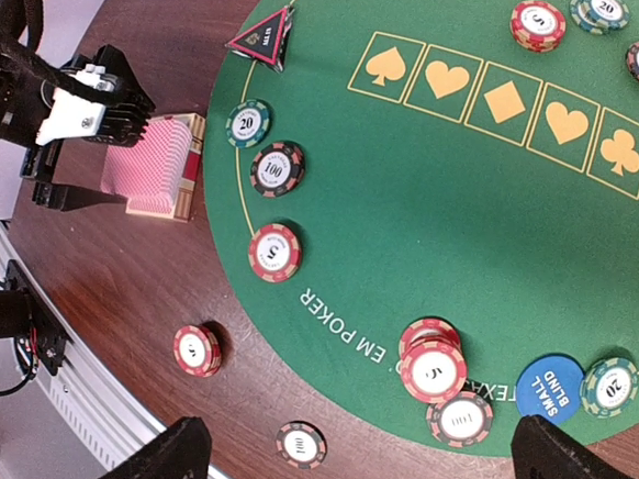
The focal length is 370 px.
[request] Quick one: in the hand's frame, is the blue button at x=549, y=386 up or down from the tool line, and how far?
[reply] Shift 7.8 cm down.
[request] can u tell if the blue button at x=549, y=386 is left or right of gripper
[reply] Looks like right.
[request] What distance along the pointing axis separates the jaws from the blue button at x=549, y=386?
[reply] About 9.0 cm along the axis.
